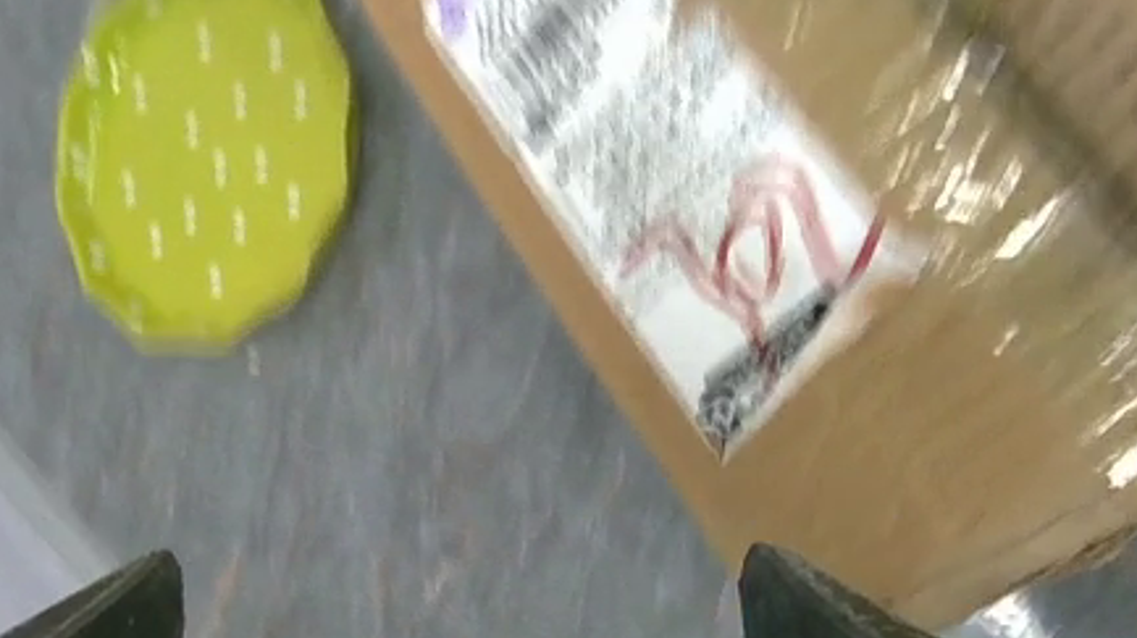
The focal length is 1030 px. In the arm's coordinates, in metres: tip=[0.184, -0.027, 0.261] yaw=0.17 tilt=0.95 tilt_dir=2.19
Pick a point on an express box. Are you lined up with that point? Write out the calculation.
Express box: at (744, 150)
Where the gripper would land if lowered straight down: (847, 455)
Gap right in the image ≈ 0.018 m (measured in the arm's xy plane; from this camera angle, the point appears left of the landing spot)
Gap up in the image ≈ 0.073 m
Image right, in the arm's axes = (cos(yaw), sin(yaw)) = (cos(0.17), sin(0.17)) = (0.986, 0.169)
Image up, in the arm's axes = (-sin(yaw), cos(yaw)) = (-0.169, 0.986)
Move = gap right * image right + gap up * image up = 0.018 * (0.986, 0.169) + 0.073 * (-0.169, 0.986) = (0.005, 0.075) m
Target = tip + move = (0.184, -0.027) + (0.005, 0.075) = (0.189, 0.048) m
Distance to move = sqrt(0.005^2 + 0.075^2) = 0.075 m
Lined up (within 0.02 m)? 0.075 >= 0.02, so no
